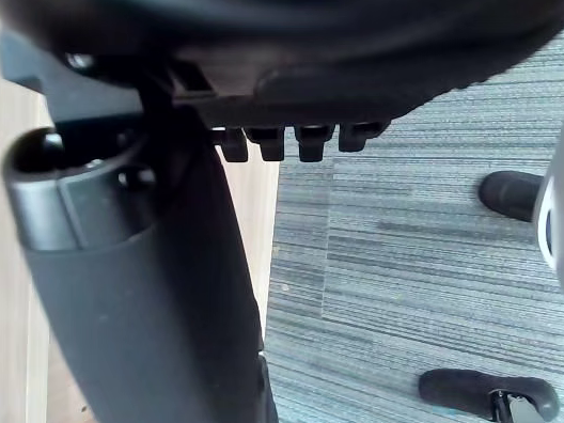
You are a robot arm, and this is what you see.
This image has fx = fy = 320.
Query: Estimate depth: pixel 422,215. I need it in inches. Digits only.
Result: 21.6
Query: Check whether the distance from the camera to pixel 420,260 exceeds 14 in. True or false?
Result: True
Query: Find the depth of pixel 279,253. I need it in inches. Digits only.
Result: 25.8
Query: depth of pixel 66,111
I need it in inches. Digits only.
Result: 1.9
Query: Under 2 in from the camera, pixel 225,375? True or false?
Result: False
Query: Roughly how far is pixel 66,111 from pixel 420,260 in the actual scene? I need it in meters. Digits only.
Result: 0.579
